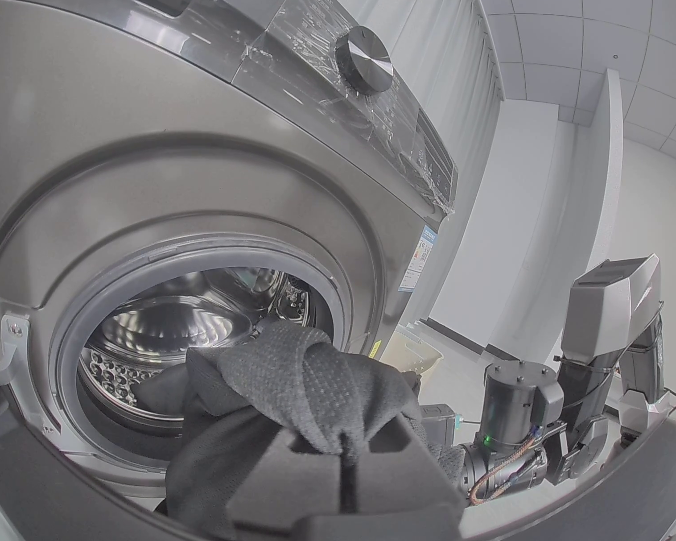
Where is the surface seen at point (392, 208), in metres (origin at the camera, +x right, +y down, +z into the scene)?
(0.063, -0.071, 0.257)

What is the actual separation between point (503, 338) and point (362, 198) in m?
2.773

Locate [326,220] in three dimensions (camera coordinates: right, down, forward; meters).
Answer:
(-0.011, -0.046, 0.213)

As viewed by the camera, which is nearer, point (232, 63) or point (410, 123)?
point (232, 63)

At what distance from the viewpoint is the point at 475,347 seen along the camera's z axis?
2.181 m

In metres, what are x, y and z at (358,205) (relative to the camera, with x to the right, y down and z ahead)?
(0.020, -0.063, 0.219)

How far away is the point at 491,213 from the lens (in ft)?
6.906

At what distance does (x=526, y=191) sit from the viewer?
1904 mm

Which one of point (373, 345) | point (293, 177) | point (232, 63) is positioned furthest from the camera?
point (373, 345)

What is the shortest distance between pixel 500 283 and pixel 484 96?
187.5 centimetres

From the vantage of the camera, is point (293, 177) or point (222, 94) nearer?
point (222, 94)

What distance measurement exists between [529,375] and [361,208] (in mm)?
208

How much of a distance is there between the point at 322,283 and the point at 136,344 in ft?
1.559

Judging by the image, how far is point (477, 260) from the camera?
7.181 ft

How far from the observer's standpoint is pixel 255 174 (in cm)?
15.0

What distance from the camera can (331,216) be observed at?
214mm

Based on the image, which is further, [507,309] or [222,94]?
[507,309]

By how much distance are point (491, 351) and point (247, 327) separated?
2660 mm

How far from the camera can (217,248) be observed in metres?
0.152

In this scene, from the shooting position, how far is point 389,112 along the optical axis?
18.7cm

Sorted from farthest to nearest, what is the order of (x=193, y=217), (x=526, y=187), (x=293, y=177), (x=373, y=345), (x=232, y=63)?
1. (x=526, y=187)
2. (x=373, y=345)
3. (x=293, y=177)
4. (x=193, y=217)
5. (x=232, y=63)

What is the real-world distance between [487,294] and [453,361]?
2.775ft

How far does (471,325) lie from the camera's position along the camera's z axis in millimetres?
2213
